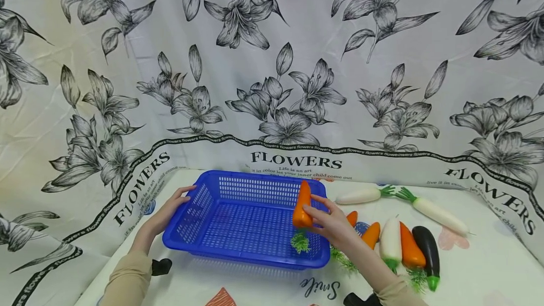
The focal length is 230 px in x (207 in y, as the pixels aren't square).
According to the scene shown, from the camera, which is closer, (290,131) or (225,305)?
(225,305)

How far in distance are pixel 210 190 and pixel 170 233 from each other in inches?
7.80

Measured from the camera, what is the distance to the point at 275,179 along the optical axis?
652 millimetres

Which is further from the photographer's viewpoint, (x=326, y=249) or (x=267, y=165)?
(x=267, y=165)

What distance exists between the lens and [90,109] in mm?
496

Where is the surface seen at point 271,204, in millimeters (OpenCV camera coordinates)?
(-2, 171, 684)

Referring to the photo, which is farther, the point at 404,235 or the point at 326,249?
the point at 404,235

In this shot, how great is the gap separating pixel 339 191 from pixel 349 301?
1.275ft

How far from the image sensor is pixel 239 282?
492 millimetres

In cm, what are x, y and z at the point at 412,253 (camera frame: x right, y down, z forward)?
(31.9, 25.6, 52.9)

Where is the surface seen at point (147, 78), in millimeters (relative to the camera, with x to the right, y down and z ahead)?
(-332, -222, 618)

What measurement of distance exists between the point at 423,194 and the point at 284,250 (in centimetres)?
48.6

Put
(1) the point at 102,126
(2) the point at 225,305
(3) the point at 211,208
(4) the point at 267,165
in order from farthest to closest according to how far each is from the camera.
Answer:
(4) the point at 267,165 → (3) the point at 211,208 → (1) the point at 102,126 → (2) the point at 225,305

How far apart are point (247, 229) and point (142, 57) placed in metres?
0.558

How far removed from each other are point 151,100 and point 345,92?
53.1 centimetres

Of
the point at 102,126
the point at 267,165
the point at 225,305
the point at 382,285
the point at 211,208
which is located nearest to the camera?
the point at 382,285

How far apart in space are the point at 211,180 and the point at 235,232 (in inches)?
6.87

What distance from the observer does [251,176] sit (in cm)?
65.6

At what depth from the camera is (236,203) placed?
0.680 meters

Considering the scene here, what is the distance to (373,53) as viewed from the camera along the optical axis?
1.769 feet

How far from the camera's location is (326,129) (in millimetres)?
687

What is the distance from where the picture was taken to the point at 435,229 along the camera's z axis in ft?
2.056

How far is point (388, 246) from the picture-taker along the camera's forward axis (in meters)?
0.549
